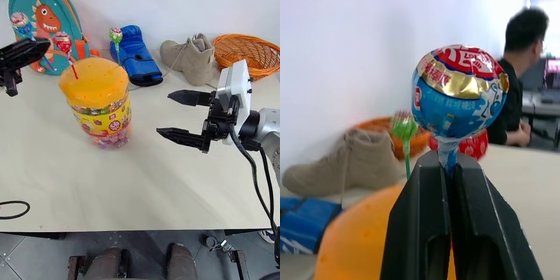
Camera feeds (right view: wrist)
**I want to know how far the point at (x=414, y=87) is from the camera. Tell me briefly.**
The point at (x=414, y=87) is at a depth of 8.2 centimetres.

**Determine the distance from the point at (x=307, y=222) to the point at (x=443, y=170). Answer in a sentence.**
The actual distance between the point at (x=307, y=222) and the point at (x=443, y=170) is close to 37.3 centimetres.

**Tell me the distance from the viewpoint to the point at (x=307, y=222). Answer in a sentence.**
The z-distance from the camera to the point at (x=307, y=222) is 38.5 centimetres.

